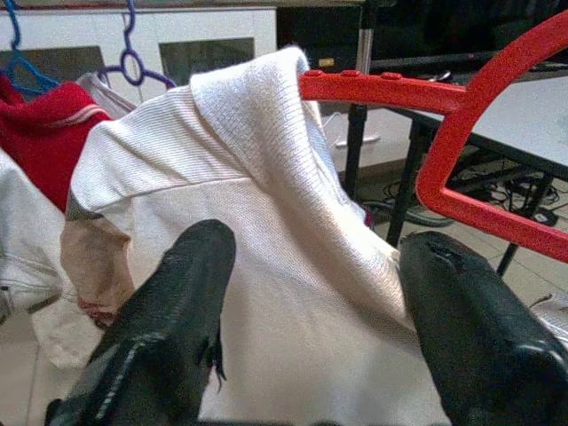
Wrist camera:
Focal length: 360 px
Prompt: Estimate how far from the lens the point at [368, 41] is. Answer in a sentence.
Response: The distance between the lens and the point at [368, 41] is 21.1 inches.

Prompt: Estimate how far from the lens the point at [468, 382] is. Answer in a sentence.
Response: The distance between the lens and the point at [468, 382] is 2.6 inches.

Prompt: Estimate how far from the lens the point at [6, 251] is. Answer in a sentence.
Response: The distance between the lens and the point at [6, 251] is 13.5 inches.

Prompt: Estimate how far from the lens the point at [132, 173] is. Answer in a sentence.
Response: The distance between the lens and the point at [132, 173] is 5.3 inches.

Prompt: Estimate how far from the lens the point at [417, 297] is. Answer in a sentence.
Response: The distance between the lens and the point at [417, 297] is 3.5 inches.

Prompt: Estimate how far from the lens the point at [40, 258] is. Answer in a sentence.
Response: The distance between the lens and the point at [40, 258] is 13.8 inches.

